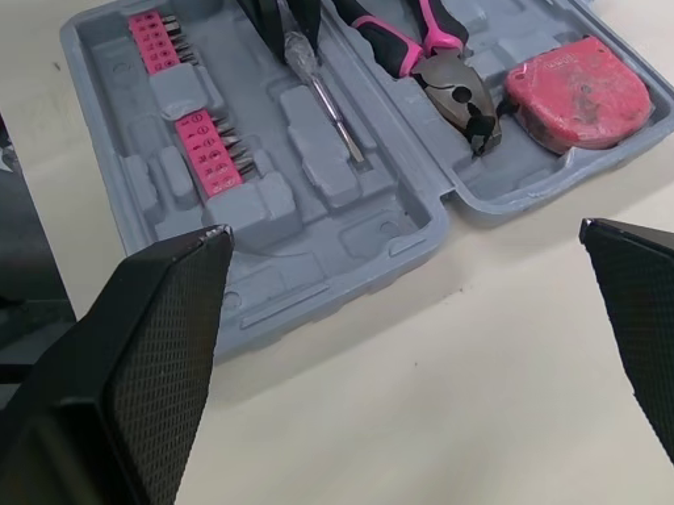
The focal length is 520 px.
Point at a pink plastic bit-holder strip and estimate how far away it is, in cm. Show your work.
Position in the image: (216, 170)
Edge pixels: (191, 161), (224, 144)
Span in the image = sqrt((224 - 191)^2 + (161 - 144)^2) = 37 px
Real span ≈ 1.6 cm
Distance from the camera = focal length * real span / span in the image = 520 * 1.6 / 37 = 22.5 cm
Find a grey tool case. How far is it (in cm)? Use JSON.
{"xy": [326, 229], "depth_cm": 21.5}
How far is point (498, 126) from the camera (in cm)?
23.0
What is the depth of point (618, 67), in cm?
24.2
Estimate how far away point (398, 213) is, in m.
0.218
